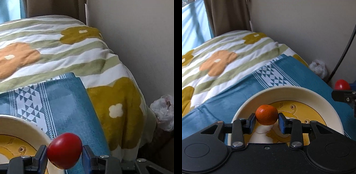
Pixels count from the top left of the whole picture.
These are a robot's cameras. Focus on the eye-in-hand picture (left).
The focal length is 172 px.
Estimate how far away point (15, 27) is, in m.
0.99
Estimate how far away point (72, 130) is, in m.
0.26
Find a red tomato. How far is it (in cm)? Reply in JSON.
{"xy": [65, 150], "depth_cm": 13.3}
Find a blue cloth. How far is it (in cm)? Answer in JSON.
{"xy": [72, 96], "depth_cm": 31.1}
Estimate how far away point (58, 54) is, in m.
0.78
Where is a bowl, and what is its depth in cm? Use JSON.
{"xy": [6, 120], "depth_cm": 25.0}
